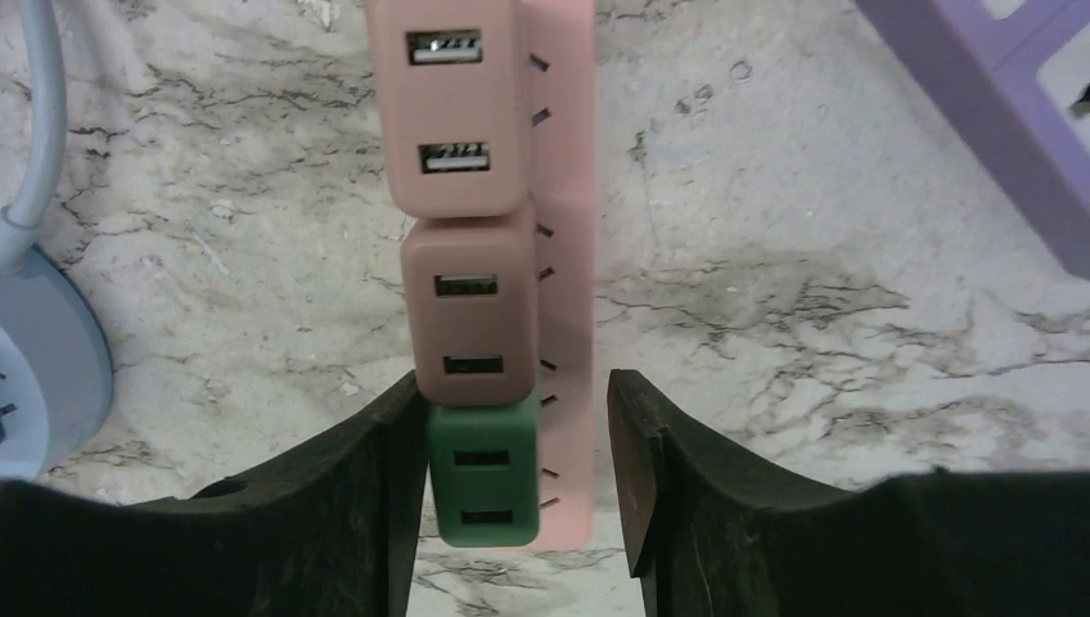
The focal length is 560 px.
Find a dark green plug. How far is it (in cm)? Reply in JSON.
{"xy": [482, 437], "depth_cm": 12.4}
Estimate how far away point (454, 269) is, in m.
0.108
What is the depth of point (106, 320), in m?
0.192
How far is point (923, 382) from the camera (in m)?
0.206
